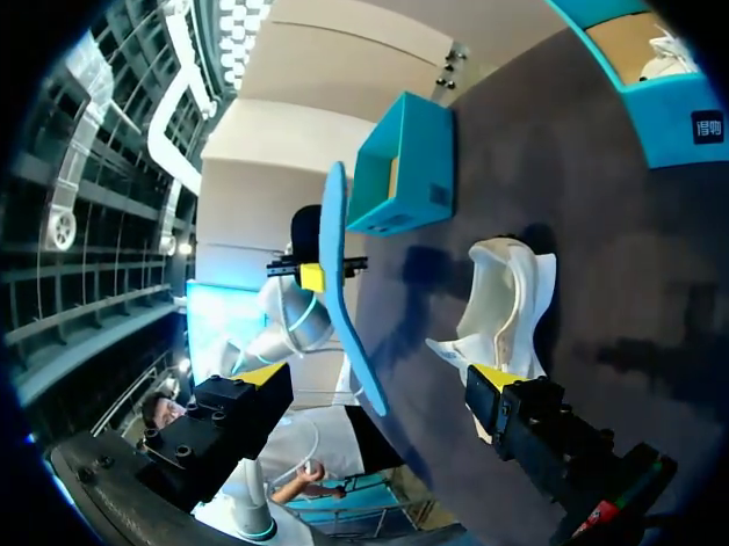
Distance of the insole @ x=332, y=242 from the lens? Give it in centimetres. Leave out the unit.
20.1
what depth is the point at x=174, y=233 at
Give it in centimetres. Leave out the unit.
550.7
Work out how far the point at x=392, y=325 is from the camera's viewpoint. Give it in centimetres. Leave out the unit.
69.8
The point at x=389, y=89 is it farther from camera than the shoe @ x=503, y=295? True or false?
true
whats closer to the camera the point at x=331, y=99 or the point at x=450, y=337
point at x=450, y=337
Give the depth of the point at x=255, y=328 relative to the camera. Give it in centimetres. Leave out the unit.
165.1
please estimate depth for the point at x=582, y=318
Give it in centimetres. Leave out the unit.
20.7
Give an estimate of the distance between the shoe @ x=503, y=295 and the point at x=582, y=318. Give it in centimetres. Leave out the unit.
12.2
